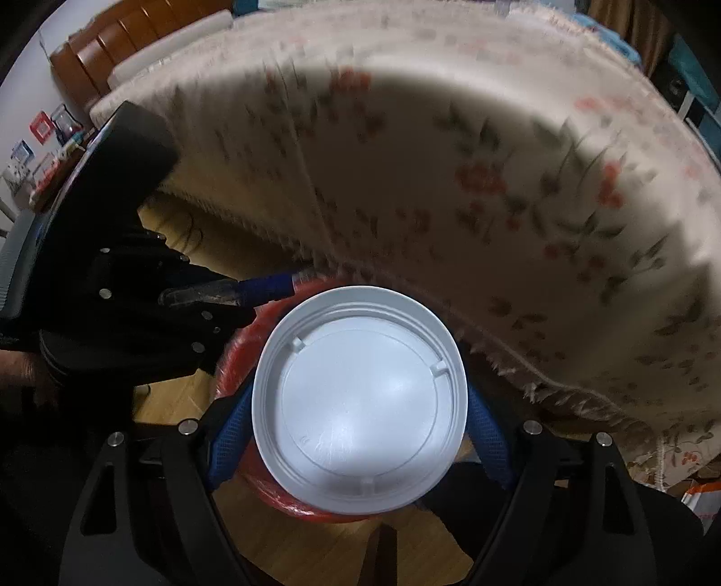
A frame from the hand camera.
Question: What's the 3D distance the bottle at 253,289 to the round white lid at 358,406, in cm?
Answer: 12.7

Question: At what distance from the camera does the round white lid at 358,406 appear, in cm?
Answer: 9.7

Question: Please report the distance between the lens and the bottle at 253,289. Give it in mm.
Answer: 188

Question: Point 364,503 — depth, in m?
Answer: 0.079

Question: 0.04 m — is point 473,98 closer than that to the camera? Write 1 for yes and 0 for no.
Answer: 0

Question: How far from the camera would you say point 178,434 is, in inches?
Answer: 2.5

